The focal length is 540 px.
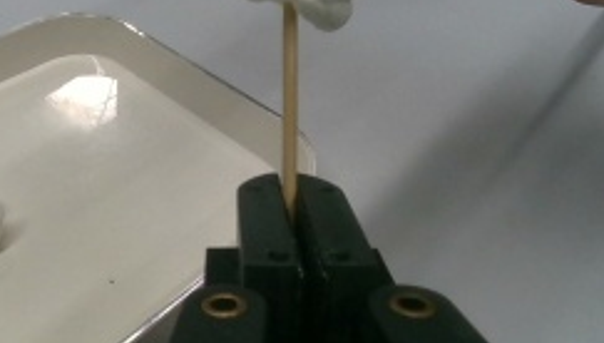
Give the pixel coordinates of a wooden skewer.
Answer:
(289, 90)

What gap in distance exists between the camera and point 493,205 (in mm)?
208

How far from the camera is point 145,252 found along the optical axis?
16.8 cm

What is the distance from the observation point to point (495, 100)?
25.7 centimetres

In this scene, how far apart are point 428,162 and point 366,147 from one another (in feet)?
0.081

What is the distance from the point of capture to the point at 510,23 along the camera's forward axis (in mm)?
311

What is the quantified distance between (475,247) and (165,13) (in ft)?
0.630

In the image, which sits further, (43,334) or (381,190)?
(381,190)

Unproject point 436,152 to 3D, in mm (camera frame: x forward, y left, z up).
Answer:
(226, -53, 7)

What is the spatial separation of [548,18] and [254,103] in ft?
0.658

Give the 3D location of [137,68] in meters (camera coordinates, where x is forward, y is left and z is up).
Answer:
(0.232, 0.073, 0.045)

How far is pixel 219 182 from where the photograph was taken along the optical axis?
7.67 inches

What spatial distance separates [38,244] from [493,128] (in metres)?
0.187

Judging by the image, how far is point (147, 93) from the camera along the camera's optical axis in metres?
0.226

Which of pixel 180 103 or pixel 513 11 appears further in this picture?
pixel 513 11

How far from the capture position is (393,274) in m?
0.179

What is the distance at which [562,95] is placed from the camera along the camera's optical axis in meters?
0.265

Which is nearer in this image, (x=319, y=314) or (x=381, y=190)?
(x=319, y=314)
